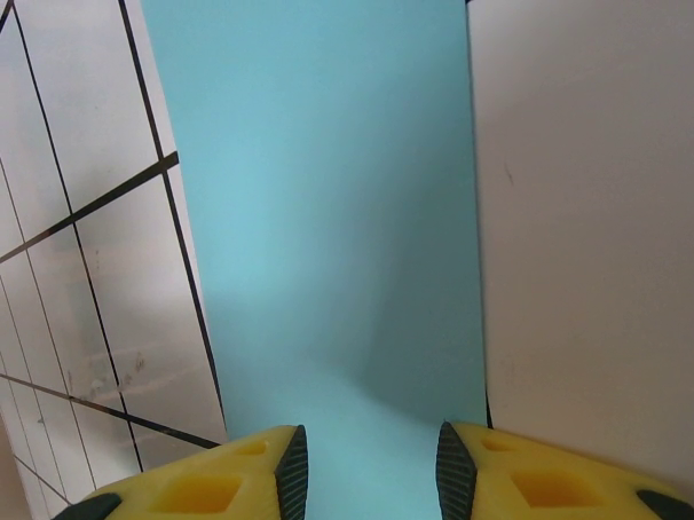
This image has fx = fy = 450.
Input: So is the paper at [321, 206] left of the fingers, or right of them?
Output: Left.
Input: How far should the end effector advance along its axis to be level with the paper at [321, 206]? Round it.
Output: The paper at [321, 206]: 0.03 metres.
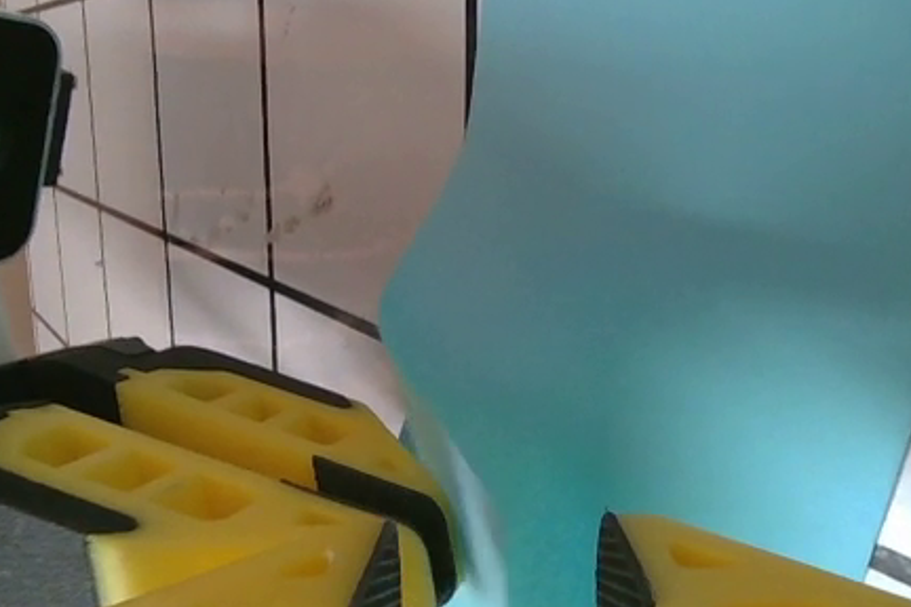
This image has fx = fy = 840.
Input: So is the sheet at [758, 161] left of the fingers, or right of them?
Output: Right.
Input: How far should the end effector advance along its axis to be level with the sheet? Round it.
Output: The sheet: 0.05 metres.
